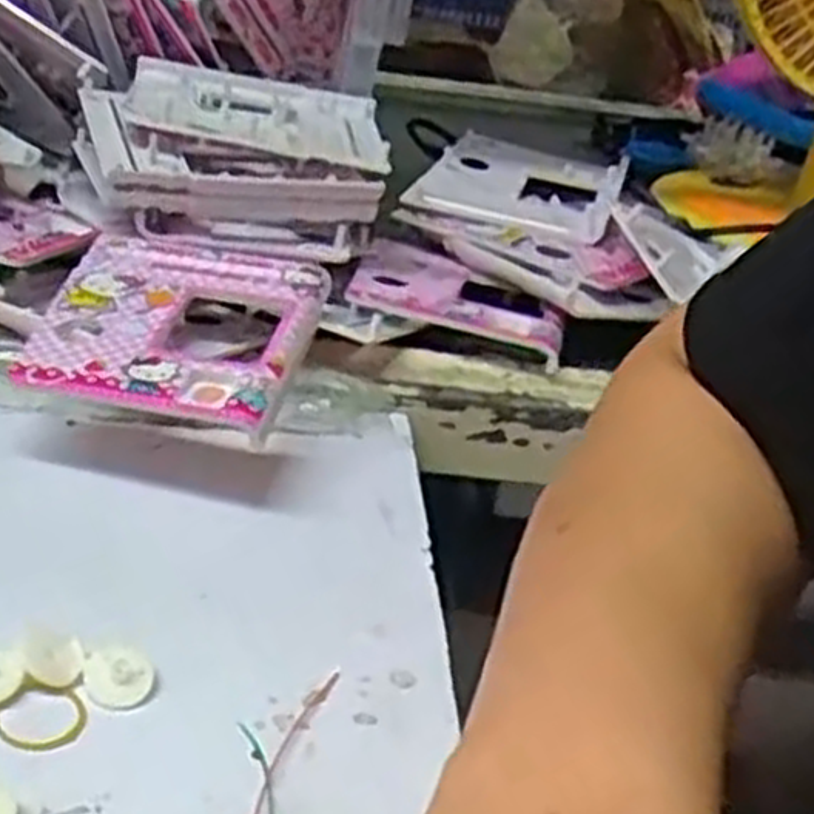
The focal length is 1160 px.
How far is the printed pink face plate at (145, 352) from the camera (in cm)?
52.1
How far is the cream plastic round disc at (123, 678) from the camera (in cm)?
39.0
